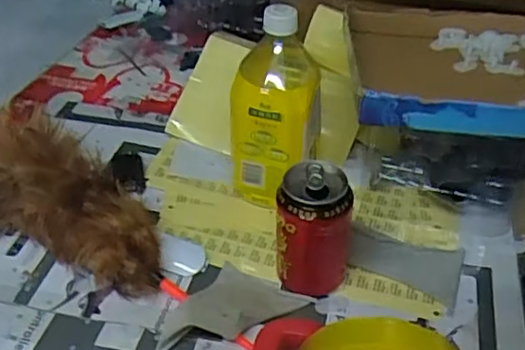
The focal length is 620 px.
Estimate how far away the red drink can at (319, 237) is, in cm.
53.3
